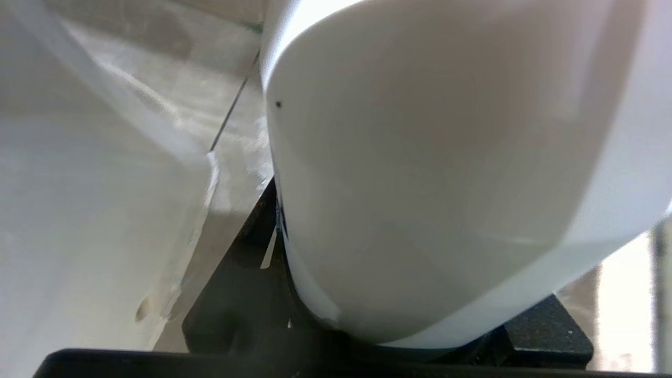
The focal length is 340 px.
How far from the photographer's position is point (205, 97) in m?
0.36

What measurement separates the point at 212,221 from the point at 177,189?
56mm

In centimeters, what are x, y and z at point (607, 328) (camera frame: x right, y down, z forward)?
(21.8, 11.2, 27.0)

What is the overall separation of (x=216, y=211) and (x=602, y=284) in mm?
354

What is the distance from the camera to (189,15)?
0.40 metres

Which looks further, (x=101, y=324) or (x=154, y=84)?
(x=154, y=84)

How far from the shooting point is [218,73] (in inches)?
14.90

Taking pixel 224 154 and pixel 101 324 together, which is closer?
pixel 101 324

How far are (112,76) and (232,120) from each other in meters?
0.14

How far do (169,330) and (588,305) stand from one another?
36.1 cm

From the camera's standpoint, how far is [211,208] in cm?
32.8

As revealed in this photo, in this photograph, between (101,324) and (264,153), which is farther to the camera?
(264,153)

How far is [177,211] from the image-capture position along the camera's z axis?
28.2 cm

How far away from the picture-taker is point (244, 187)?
0.34 meters

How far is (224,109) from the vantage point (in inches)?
14.38

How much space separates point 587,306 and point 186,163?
0.36 metres

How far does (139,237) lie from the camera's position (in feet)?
0.81

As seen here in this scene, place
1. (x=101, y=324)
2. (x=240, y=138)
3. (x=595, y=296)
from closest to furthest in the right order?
(x=101, y=324)
(x=595, y=296)
(x=240, y=138)

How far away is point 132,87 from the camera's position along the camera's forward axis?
1.173 feet

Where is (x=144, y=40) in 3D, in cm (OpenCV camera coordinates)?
(-21.7, -16.9, 37.8)

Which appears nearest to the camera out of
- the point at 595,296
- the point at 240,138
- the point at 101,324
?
the point at 101,324

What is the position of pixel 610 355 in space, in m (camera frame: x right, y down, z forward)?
(0.212, 0.128, 0.259)

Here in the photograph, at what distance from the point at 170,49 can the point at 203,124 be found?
0.342 ft
